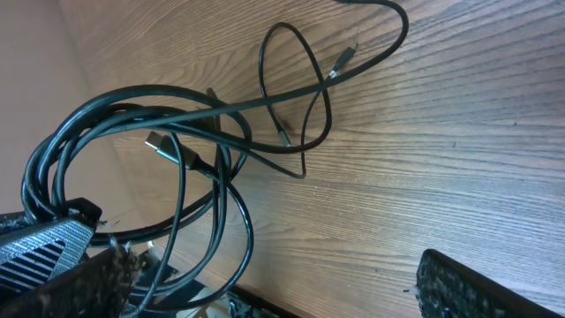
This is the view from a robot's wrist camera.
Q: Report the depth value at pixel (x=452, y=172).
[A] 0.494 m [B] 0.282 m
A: B
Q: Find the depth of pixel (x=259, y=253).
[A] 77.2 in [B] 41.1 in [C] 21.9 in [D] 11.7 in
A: C
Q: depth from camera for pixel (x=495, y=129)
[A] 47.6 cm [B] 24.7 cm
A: B
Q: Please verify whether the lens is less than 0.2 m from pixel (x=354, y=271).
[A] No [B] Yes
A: A
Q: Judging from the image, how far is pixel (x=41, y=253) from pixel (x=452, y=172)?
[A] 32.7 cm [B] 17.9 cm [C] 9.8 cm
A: A
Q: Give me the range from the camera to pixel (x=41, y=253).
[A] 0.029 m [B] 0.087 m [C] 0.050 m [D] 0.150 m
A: D
